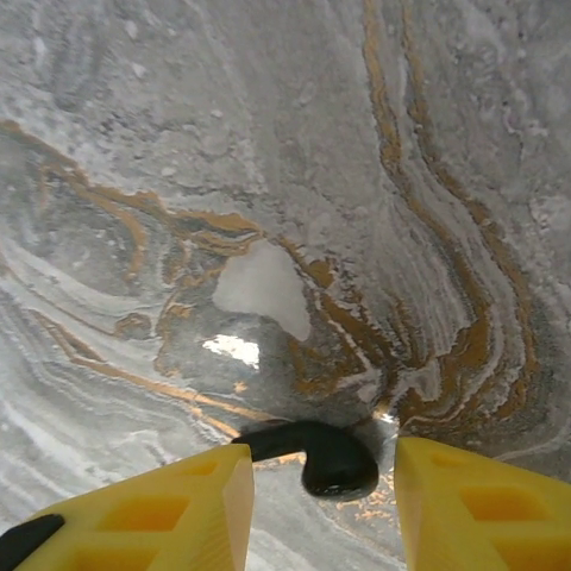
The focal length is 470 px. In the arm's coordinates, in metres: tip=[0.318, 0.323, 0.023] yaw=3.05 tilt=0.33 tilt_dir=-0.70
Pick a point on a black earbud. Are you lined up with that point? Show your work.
Black earbud: at (342, 466)
Spot straight below the gripper: (323, 461)
Error right in the image ≈ 0.004 m
Error up in the image ≈ -0.001 m
Image right, in the arm's axes = (cos(yaw), sin(yaw)) = (cos(3.05), sin(3.05)) = (-0.996, 0.091)
Image up, in the arm's axes = (-sin(yaw), cos(yaw)) = (-0.091, -0.996)
Move = error right · image right + error up · image up = 0.004 · (-0.996, 0.091) + (-0.001) · (-0.091, -0.996) = (-0.004, 0.001) m
Target = tip + move = (0.318, 0.323) + (-0.004, 0.001) = (0.314, 0.324) m
Distance to move = √((-0.004)² + 0.001²) = 0.004 m
Lined up (within 0.02 m)? 0.004 < 0.02, so yes
